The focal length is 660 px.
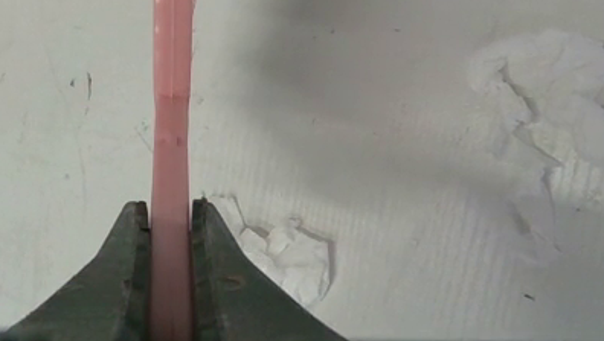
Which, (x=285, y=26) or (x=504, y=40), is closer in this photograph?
(x=504, y=40)

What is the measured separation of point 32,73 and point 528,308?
32.9 cm

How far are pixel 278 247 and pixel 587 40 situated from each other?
153mm

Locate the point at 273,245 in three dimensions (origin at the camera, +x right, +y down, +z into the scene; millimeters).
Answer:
(-15, 36, 318)

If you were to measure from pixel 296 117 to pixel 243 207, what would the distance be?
0.054 m

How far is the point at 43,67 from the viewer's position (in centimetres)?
41.9

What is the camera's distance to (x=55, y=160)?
40.9 centimetres

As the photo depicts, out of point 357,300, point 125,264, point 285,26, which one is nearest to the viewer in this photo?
point 125,264

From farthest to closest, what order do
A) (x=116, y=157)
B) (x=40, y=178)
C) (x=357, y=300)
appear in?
1. (x=40, y=178)
2. (x=116, y=157)
3. (x=357, y=300)

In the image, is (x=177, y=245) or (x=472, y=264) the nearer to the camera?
(x=177, y=245)

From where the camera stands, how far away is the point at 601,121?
26.1cm

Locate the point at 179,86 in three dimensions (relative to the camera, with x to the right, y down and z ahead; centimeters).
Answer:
(-2.4, -1.6, 12.3)

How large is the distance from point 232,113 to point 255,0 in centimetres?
5.9

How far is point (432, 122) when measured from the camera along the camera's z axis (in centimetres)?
29.1

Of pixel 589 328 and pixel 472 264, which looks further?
pixel 472 264

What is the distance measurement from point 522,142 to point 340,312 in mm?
107

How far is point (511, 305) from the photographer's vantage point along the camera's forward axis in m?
0.273

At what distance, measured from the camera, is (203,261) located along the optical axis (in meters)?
0.104

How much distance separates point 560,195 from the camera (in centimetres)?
26.7

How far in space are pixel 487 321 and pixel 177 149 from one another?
0.631ft

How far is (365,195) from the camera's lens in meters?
0.304

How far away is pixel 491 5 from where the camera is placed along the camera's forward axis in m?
0.281

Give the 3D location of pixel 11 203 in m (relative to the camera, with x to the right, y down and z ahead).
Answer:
(-0.201, 0.024, 0.430)
